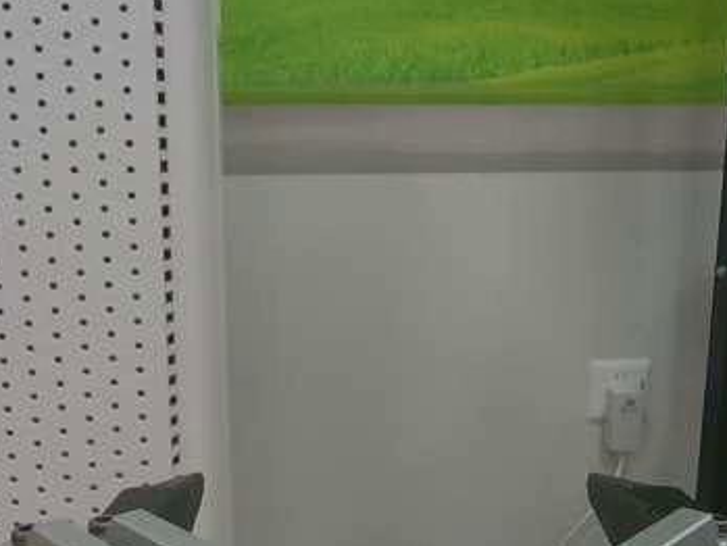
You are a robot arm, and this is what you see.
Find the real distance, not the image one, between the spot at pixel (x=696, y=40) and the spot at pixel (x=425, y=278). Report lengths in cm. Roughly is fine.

Approximately 47 centimetres.

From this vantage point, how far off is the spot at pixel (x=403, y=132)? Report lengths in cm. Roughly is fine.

The camera is 105 centimetres from the spot at pixel (x=403, y=132).

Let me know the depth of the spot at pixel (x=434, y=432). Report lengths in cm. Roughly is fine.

Roughly 112 centimetres from the viewpoint.

